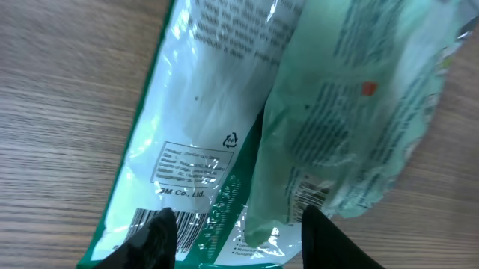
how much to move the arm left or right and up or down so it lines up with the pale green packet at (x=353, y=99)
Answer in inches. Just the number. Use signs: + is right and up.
[1.7, 1.8]
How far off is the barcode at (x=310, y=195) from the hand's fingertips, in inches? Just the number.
1.4
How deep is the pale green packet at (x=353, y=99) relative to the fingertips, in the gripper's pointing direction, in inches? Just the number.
0.6
